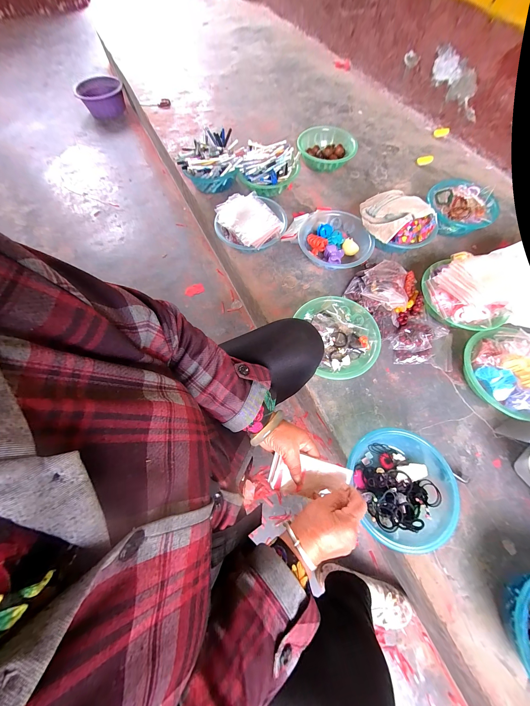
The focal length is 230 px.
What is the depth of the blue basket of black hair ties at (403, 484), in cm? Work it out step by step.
Edges: (402, 429), (402, 553)
Real span ~ 27.9 cm
Span in the image = 553 - 429 = 124 px
Depth = focal length * real span / span in the image = 230 * 27.9 / 124 = 51.8 cm
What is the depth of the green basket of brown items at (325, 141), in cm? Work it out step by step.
Edges: (297, 148), (358, 148)
Real span ~ 24.7 cm
Span in the image = 358 - 297 = 61 px
Depth = focal length * real span / span in the image = 230 * 24.7 / 61 = 93.1 cm
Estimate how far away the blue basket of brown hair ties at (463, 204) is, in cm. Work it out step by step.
Edges: (427, 202), (498, 202)
Real span ~ 25.1 cm
Span in the image = 498 - 427 = 71 px
Depth = focal length * real span / span in the image = 230 * 25.1 / 71 = 81.3 cm
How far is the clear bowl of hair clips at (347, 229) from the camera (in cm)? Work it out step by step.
Edges: (298, 239), (374, 240)
Real span ~ 25.4 cm
Span in the image = sqrt((374 - 298)**2 + (240 - 239)**2) = 76 px
Depth = focal length * real span / span in the image = 230 * 25.4 / 76 = 76.9 cm
